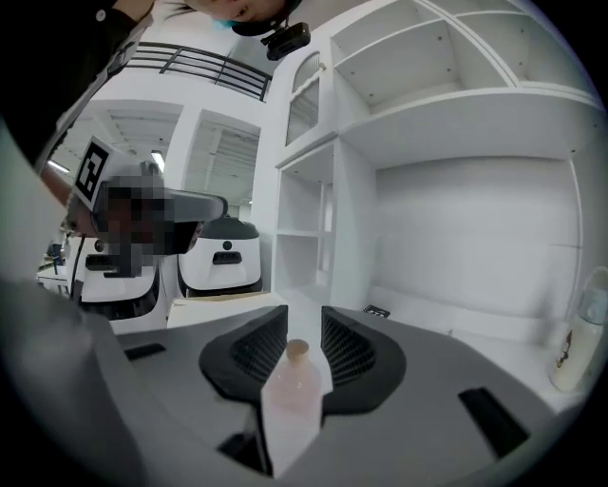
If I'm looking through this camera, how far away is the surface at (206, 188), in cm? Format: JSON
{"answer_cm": 376.7}
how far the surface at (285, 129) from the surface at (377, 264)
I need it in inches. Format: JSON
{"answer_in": 24.9}
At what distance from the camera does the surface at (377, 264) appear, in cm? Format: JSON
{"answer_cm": 48.9}
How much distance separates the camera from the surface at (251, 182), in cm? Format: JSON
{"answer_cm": 360.2}
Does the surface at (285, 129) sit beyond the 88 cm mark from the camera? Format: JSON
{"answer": false}
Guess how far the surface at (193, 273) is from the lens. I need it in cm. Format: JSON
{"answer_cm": 66.7}
